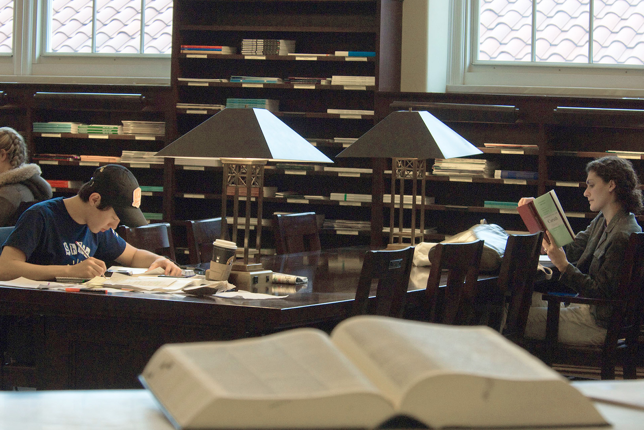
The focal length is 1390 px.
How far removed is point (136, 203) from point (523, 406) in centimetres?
397

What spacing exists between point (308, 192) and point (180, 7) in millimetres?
1868

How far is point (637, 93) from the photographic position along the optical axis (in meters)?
10.9

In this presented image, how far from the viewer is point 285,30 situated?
11.0 metres

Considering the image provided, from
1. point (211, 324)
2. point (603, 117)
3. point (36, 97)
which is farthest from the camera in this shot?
point (36, 97)

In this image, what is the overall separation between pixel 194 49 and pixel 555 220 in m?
5.46

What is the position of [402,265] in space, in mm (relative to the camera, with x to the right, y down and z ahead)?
(253, 159, 4348)

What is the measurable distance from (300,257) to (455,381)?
5.61 meters

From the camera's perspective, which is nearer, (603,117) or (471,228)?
(471,228)

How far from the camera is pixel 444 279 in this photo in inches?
214

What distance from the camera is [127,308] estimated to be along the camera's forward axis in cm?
411

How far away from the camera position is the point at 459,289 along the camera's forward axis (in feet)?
16.3

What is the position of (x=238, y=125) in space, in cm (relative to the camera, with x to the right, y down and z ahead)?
(-29, -32, 487)

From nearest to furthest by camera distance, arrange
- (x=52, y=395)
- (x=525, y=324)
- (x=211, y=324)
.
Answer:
(x=52, y=395)
(x=211, y=324)
(x=525, y=324)

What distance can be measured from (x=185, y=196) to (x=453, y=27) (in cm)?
267

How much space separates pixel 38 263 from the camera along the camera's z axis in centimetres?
517

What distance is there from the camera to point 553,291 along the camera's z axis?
23.4ft

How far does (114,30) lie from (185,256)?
263cm

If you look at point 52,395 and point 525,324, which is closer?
point 52,395

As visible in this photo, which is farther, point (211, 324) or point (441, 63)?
point (441, 63)

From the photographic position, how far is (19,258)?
4.87 meters

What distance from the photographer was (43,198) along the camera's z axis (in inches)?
359

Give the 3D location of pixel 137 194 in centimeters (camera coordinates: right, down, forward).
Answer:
(-68, -7, 507)
